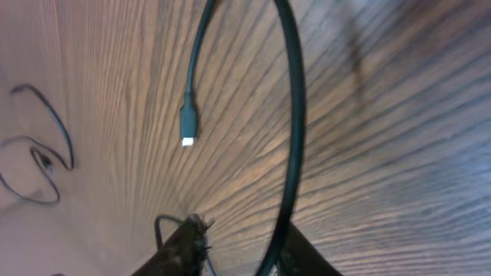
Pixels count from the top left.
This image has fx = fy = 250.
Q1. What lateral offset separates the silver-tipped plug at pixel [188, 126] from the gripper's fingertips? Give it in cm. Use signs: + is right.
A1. -3.9

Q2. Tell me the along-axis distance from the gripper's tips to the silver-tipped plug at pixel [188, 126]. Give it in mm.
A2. 91

